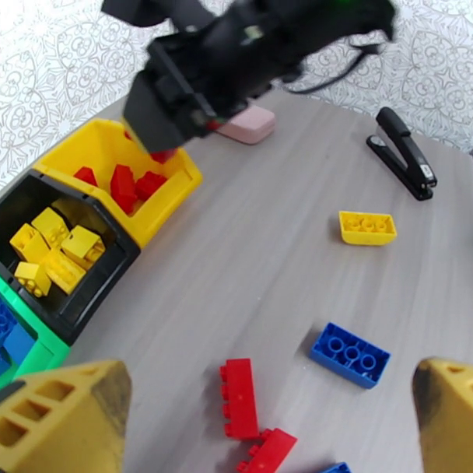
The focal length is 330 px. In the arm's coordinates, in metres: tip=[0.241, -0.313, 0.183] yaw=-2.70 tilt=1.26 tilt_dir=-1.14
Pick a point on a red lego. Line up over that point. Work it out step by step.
Red lego: at (237, 388)
Going straight down, the gripper lands at: (259, 439)
Gap right in the picture ~ -0.017 m
Gap up in the picture ~ 0.040 m
Picture right, in the arm's axes = (cos(yaw), sin(yaw)) = (cos(-2.70), sin(-2.70)) = (-0.904, -0.427)
Picture up, in the arm's axes = (-sin(yaw), cos(yaw)) = (0.427, -0.904)
Move = gap right * picture right + gap up * picture up = -0.017 * (-0.904, -0.427) + 0.040 * (0.427, -0.904) = (0.032, -0.029) m
New position = tip + move = (0.241, -0.313) + (0.032, -0.029) = (0.273, -0.342) m
Distance to move = sqrt(0.032**2 + (-0.029)**2) = 0.043 m
Lined up already (within 0.02 m)? 0.043 >= 0.02, so no
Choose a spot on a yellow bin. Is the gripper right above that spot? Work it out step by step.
Yellow bin: at (99, 146)
Going straight down, the gripper lands at: (259, 439)
Gap right in the picture ~ -0.227 m
Gap up in the picture ~ 0.329 m
Picture right, in the arm's axes = (cos(yaw), sin(yaw)) = (cos(-2.70), sin(-2.70)) = (-0.904, -0.427)
Picture up, in the arm's axes = (-sin(yaw), cos(yaw)) = (0.427, -0.904)
Move = gap right * picture right + gap up * picture up = -0.227 * (-0.904, -0.427) + 0.329 * (0.427, -0.904) = (0.346, -0.200) m
New position = tip + move = (0.241, -0.313) + (0.346, -0.200) = (0.587, -0.513) m
Distance to move = sqrt(0.346**2 + (-0.200)**2) = 0.400 m
Lined up (within 0.02 m)? 0.400 >= 0.02, so no
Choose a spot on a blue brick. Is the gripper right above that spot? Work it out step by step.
Blue brick: at (339, 350)
Going straight down, the gripper lands at: (259, 439)
Gap right in the picture ~ 0.066 m
Gap up in the picture ~ 0.076 m
Picture right, in the arm's axes = (cos(yaw), sin(yaw)) = (cos(-2.70), sin(-2.70)) = (-0.904, -0.427)
Picture up, in the arm's axes = (-sin(yaw), cos(yaw)) = (0.427, -0.904)
Move = gap right * picture right + gap up * picture up = 0.066 * (-0.904, -0.427) + 0.076 * (0.427, -0.904) = (-0.027, -0.097) m
New position = tip + move = (0.241, -0.313) + (-0.027, -0.097) = (0.214, -0.410) m
Distance to move = sqrt((-0.027)**2 + (-0.097)**2) = 0.101 m
Lined up (within 0.02 m)? 0.101 >= 0.02, so no
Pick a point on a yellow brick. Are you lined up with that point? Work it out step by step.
Yellow brick: at (30, 275)
Going straight down, the gripper lands at: (259, 439)
Gap right in the picture ~ -0.236 m
Gap up in the picture ~ 0.120 m
Picture right, in the arm's axes = (cos(yaw), sin(yaw)) = (cos(-2.70), sin(-2.70)) = (-0.904, -0.427)
Picture up, in the arm's axes = (-sin(yaw), cos(yaw)) = (0.427, -0.904)
Move = gap right * picture right + gap up * picture up = -0.236 * (-0.904, -0.427) + 0.120 * (0.427, -0.904) = (0.265, -0.008) m
New position = tip + move = (0.241, -0.313) + (0.265, -0.008) = (0.506, -0.321) m
Distance to move = sqrt(0.265**2 + (-0.008)**2) = 0.265 m
Lined up (within 0.02 m)? 0.265 >= 0.02, so no
